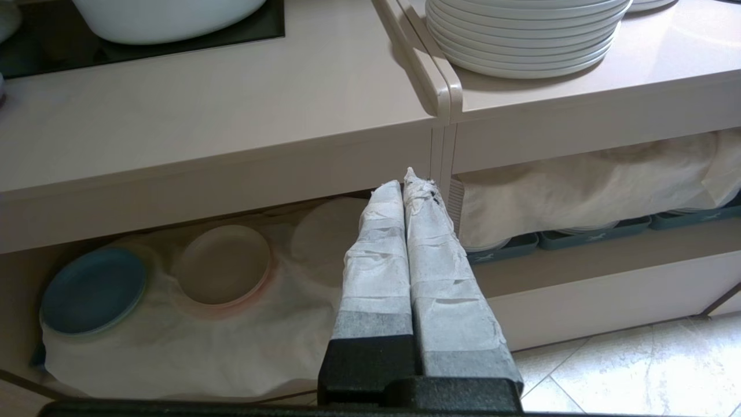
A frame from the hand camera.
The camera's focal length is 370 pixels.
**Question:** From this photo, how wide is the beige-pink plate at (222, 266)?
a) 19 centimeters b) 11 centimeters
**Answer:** a

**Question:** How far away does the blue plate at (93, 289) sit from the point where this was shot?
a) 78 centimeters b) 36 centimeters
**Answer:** a

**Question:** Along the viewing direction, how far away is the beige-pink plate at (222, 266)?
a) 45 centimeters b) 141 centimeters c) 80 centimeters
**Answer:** c

